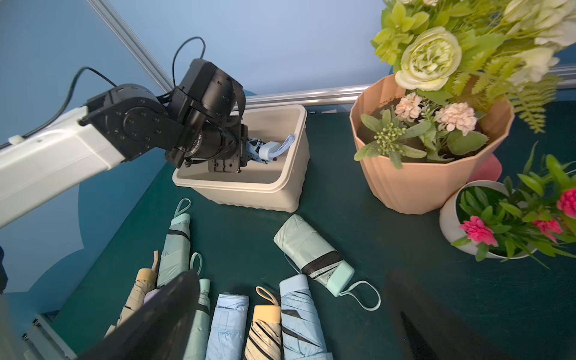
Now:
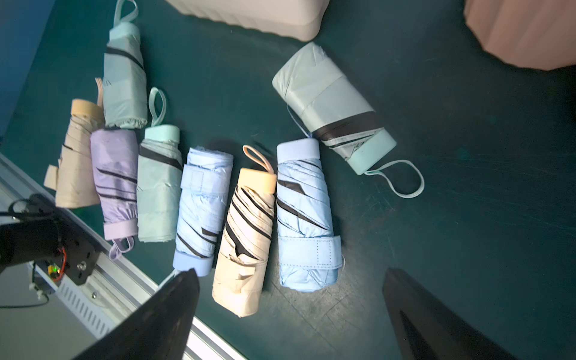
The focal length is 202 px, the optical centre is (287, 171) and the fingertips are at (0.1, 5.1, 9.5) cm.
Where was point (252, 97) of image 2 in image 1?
[261, 250]
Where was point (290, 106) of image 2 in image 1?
[285, 253]
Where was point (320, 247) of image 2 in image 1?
out of view
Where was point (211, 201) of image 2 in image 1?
[233, 338]
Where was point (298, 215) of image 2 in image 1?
[297, 337]
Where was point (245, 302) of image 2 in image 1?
out of view
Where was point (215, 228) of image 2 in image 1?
out of view
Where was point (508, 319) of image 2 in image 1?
out of view
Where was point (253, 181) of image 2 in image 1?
[264, 314]
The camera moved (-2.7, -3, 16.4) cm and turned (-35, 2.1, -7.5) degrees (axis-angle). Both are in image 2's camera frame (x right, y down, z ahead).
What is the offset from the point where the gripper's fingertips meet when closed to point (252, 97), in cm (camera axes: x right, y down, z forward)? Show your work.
In image 1: (261, 250)
Lens distortion: small, but non-square pixels can throw off triangulation
Estimated depth ≈ 29.7 cm
Right of the camera ≈ -5.1 cm
Down from the camera ≈ -10.1 cm
From the fingertips = (right, down, depth) − fingertips = (-5.1, -10.1, 29.7) − (0.1, 5.1, 9.5) = (-5.2, -15.2, 20.2) cm
Between the fingers? no
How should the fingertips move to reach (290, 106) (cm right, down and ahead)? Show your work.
In image 1: (285, 253)
Lens distortion: small, but non-square pixels can throw off triangulation
Estimated depth ≈ 26.7 cm
Right of the camera ≈ 0.3 cm
Down from the camera ≈ -8.0 cm
From the fingertips = (right, down, depth) − fingertips = (0.3, -8.0, 26.7) − (0.1, 5.1, 9.5) = (0.2, -13.1, 17.2) cm
Between the fingers? no
